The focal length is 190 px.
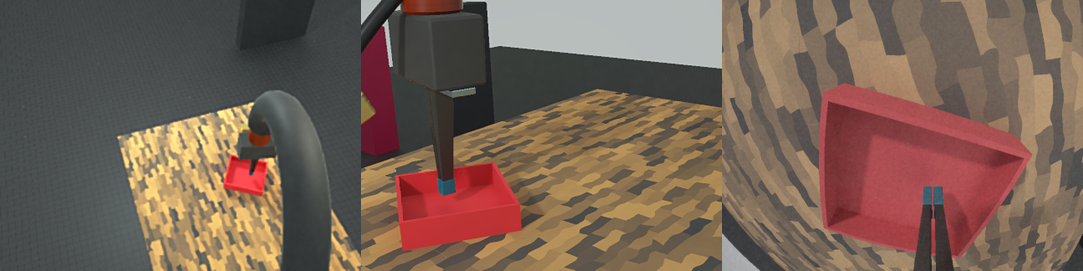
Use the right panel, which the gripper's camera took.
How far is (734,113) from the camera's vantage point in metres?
0.138

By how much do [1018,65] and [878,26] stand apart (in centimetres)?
8.7

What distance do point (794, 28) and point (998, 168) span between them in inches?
6.75

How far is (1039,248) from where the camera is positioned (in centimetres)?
16.9

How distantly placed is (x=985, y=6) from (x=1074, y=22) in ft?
0.221

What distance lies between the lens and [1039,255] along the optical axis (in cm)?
17.6

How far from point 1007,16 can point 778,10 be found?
153 mm

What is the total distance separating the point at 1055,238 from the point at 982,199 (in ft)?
0.510

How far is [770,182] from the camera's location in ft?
0.540

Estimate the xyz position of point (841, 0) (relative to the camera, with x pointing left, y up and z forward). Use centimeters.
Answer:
(4.1, 8.2, 9.4)

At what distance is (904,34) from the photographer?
0.100 meters

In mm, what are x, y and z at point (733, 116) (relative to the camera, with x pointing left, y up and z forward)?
(171, 20, 140)

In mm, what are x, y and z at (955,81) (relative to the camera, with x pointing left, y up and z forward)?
(-31, 32, 107)

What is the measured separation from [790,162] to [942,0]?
16.7cm

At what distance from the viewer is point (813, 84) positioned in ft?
0.388

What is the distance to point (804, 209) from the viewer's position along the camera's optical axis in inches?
6.81

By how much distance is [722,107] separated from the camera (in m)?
0.138

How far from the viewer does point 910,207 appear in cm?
14.7
